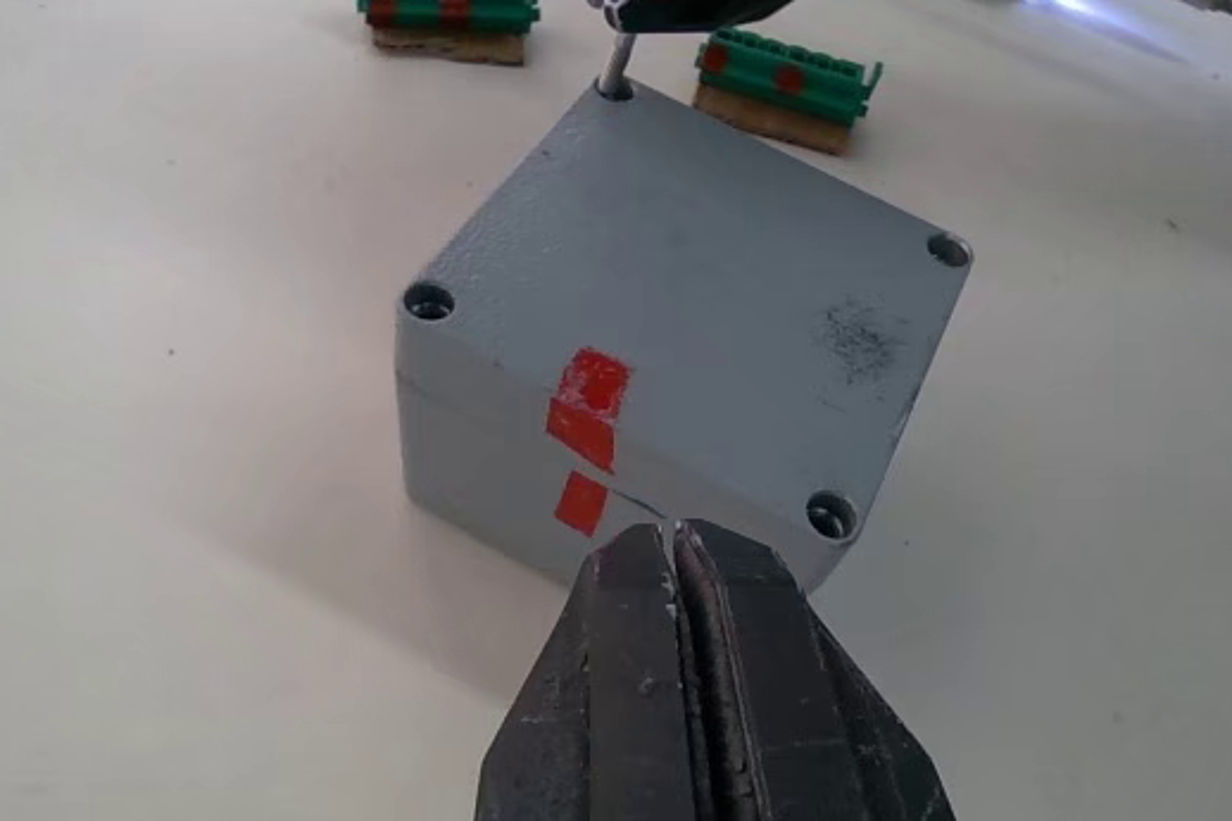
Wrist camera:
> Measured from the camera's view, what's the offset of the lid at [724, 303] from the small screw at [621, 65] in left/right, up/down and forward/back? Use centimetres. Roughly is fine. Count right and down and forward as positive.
[2, 5, -2]
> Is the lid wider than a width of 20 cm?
nope
